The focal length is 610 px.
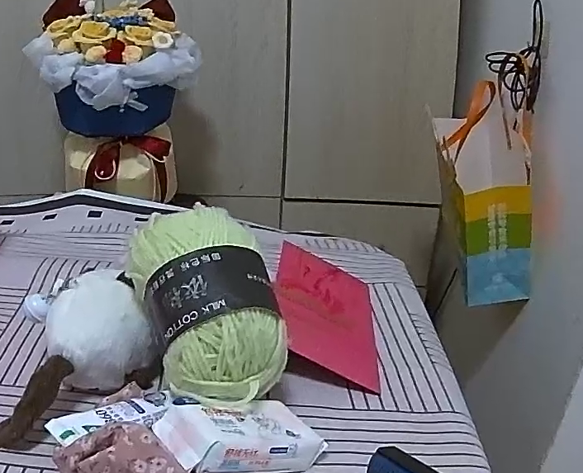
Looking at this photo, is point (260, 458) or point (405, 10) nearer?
point (260, 458)

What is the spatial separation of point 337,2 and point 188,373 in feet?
3.240

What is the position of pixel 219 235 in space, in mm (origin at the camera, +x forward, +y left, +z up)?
(341, 40, 0)

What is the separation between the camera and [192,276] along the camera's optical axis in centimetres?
32.0

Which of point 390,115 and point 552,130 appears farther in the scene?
point 390,115

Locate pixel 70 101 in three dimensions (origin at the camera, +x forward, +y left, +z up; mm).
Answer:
(893, 331, 216)

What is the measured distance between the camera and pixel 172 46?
904mm

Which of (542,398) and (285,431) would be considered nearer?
(285,431)

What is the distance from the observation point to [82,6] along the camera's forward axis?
0.930 m

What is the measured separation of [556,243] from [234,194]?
66.2 centimetres

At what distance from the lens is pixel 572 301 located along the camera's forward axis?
2.441ft

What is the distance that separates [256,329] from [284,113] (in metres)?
0.931

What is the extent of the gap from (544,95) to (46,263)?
73.0cm

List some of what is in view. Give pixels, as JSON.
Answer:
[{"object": "small white-and-green packet", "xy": [90, 422]}]

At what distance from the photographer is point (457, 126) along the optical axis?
95.6 cm

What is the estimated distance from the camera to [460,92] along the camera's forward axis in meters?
1.235

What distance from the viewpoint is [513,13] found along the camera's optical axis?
0.975 m

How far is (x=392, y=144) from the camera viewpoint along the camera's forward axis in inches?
49.11
